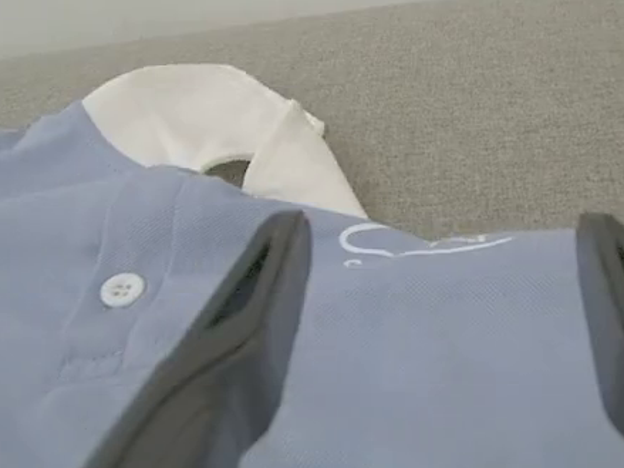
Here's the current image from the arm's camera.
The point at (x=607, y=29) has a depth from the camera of 331 millimetres.
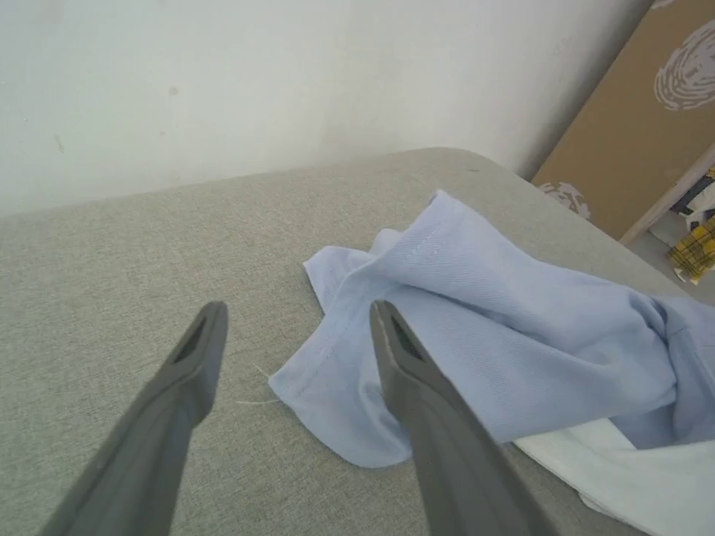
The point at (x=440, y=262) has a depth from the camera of 188 millimetres.
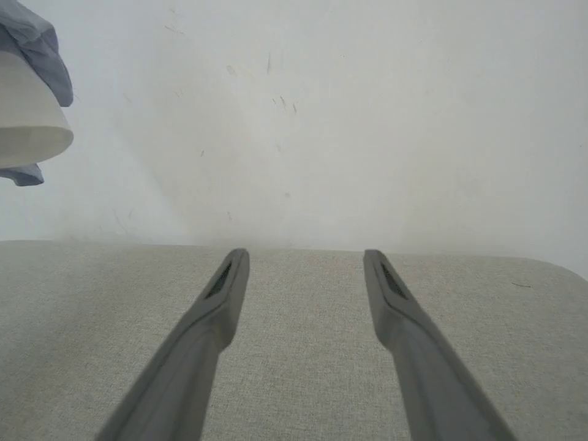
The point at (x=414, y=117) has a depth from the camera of 455 millimetres.
